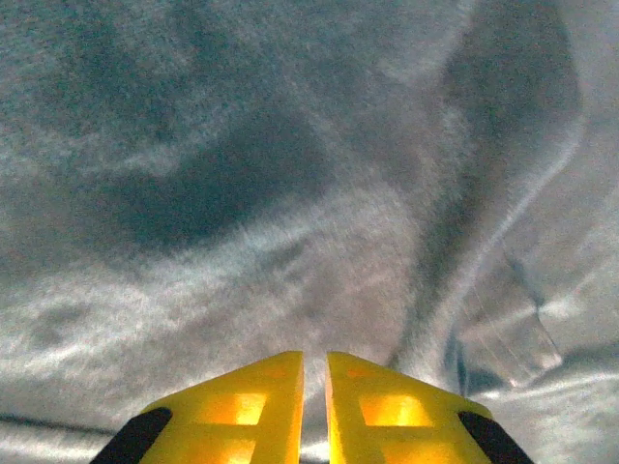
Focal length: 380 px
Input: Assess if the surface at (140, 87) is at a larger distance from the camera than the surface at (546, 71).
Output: no
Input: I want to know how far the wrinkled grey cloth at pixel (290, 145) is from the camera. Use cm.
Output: 10 centimetres
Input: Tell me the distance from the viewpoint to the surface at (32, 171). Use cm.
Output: 8 centimetres
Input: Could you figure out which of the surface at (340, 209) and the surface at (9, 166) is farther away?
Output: the surface at (340, 209)
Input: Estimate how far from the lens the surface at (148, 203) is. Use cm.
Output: 9 centimetres
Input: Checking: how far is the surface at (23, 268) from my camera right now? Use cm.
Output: 9 centimetres
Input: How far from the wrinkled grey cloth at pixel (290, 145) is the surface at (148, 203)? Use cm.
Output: 4 centimetres
